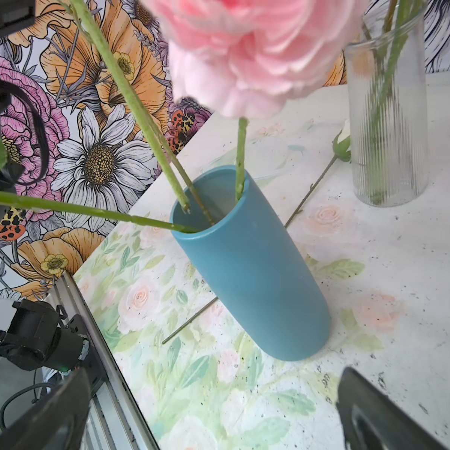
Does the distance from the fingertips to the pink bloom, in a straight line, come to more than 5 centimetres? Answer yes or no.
Yes.
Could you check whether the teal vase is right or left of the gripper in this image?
Right.
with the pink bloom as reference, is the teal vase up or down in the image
Down.
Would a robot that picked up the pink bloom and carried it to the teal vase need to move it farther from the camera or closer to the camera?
Farther.
